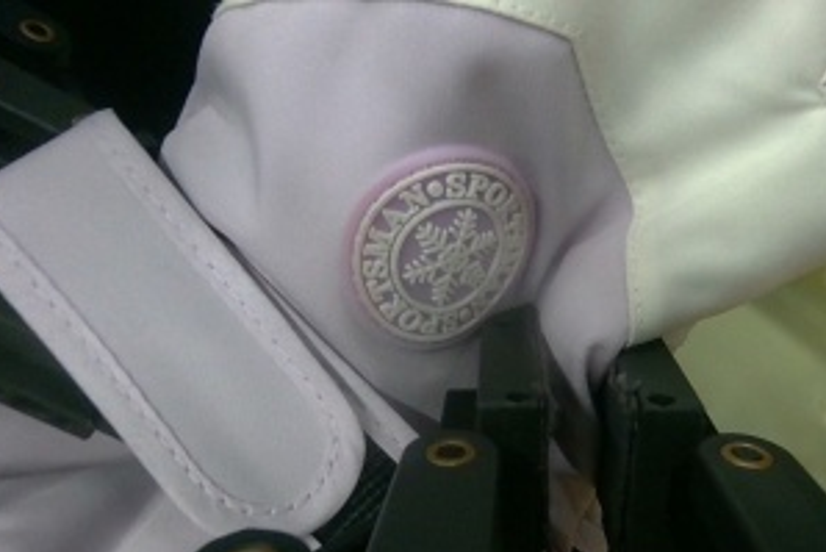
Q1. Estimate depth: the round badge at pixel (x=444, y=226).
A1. 8.2 cm

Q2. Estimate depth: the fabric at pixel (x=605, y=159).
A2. 8.5 cm

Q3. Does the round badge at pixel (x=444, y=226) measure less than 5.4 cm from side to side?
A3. Yep

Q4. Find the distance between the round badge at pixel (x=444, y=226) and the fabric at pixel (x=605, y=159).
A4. 2.5 cm

